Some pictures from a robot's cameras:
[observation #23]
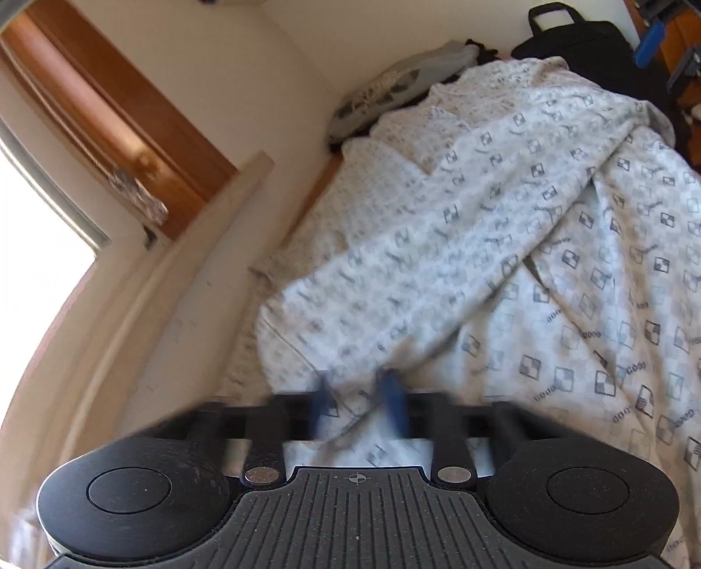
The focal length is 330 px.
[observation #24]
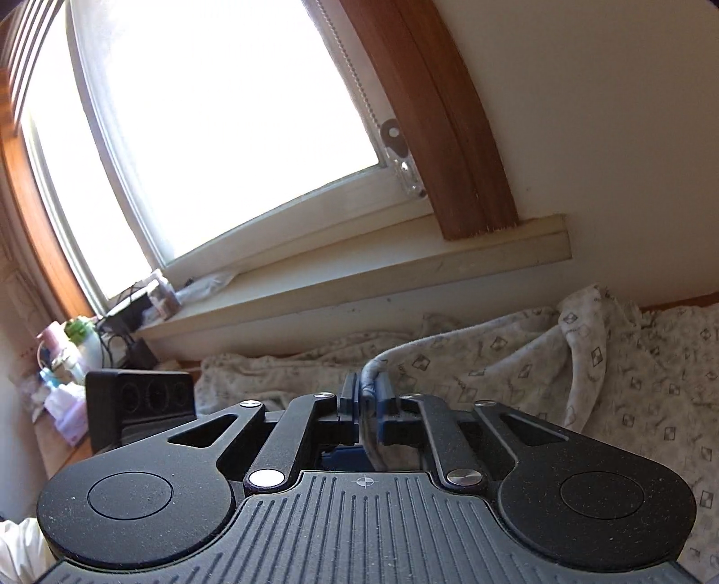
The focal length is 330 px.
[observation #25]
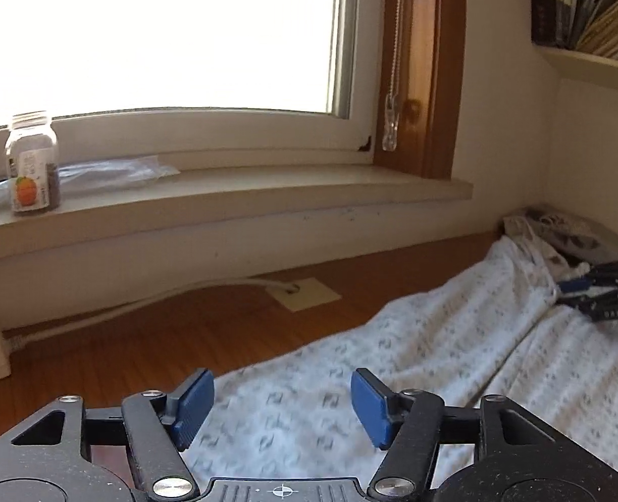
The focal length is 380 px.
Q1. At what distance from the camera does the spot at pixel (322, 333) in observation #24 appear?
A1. 38.9 cm

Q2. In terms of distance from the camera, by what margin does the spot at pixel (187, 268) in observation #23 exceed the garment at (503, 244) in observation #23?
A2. 10.8 cm

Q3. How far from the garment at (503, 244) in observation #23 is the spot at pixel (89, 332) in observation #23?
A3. 39.8 cm

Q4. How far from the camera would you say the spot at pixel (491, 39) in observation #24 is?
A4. 18.9 cm

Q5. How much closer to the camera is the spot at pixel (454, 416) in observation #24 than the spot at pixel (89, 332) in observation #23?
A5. 18.6 cm

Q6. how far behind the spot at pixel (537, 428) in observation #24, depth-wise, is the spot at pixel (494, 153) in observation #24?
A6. 16.3 cm

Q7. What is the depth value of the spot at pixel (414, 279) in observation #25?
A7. 46.7 cm

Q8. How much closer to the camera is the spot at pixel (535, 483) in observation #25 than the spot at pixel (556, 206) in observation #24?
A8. 19.2 cm

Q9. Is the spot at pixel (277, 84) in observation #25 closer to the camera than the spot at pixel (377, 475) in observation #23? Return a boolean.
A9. false

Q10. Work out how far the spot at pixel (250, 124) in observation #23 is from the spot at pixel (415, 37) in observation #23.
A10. 54.7 cm

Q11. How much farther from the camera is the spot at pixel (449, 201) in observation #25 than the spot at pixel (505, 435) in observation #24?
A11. 54.7 cm

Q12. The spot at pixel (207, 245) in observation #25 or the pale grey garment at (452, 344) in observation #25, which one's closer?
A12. the pale grey garment at (452, 344) in observation #25

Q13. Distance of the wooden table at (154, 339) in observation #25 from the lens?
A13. 29.7 cm

